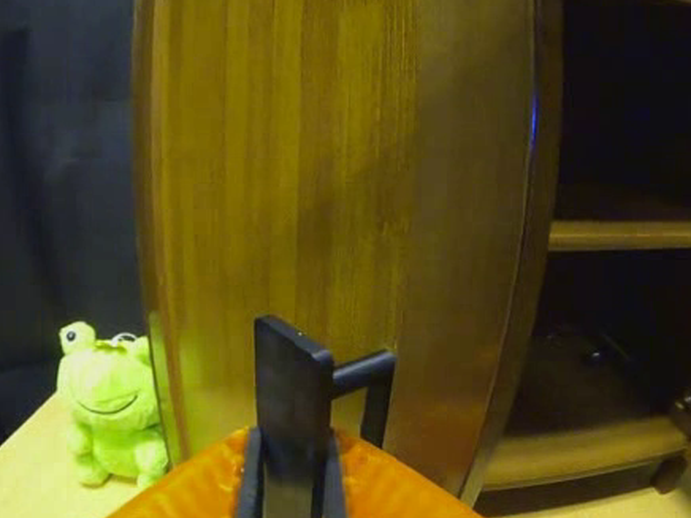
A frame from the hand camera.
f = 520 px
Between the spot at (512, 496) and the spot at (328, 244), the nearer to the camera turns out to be the spot at (328, 244).
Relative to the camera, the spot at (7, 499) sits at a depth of 42.5 centimetres.
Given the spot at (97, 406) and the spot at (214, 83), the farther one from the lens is the spot at (97, 406).
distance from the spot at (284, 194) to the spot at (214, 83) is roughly 9.0 centimetres
